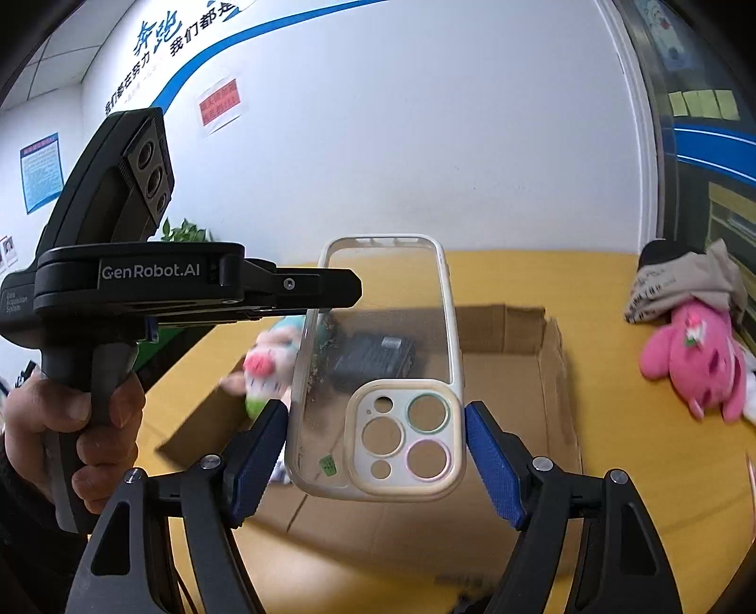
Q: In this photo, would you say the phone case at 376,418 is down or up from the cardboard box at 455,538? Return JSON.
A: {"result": "up"}
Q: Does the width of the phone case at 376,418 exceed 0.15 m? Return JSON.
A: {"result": false}
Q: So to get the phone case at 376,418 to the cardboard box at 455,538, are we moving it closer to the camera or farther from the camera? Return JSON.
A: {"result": "farther"}
